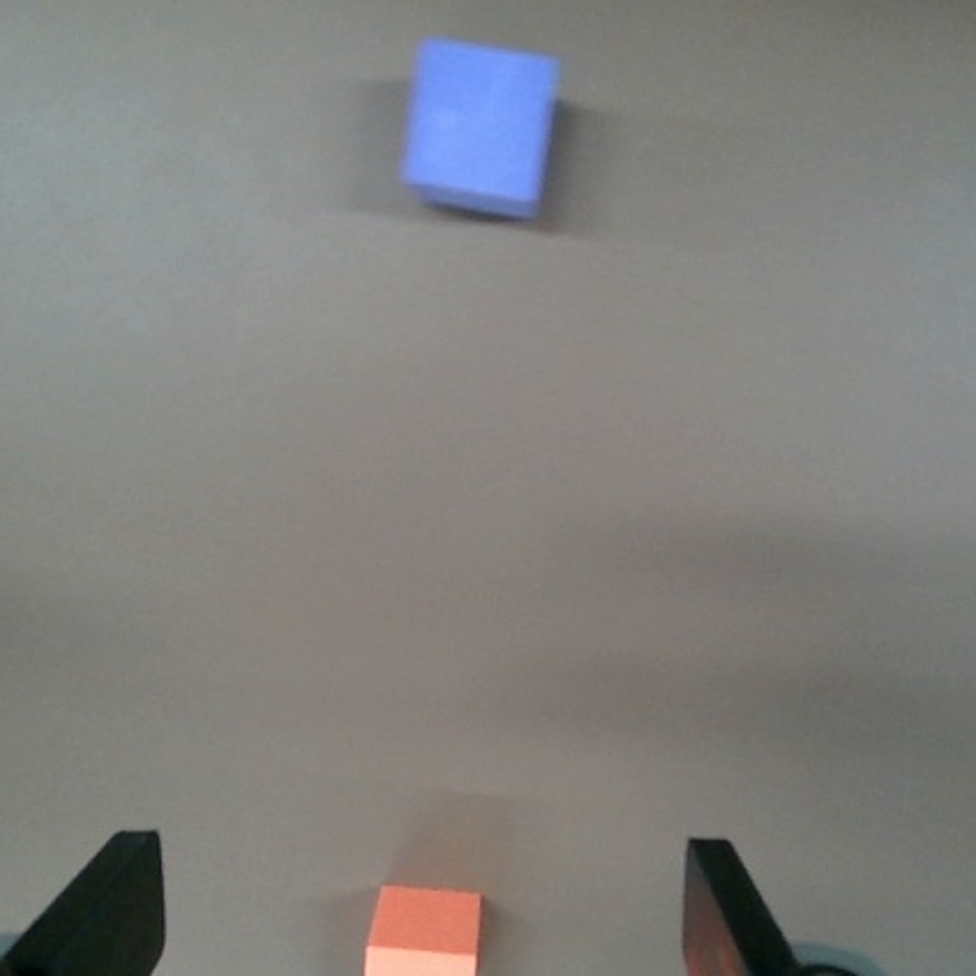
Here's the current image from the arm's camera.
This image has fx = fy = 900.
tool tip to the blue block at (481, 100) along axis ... 25 cm
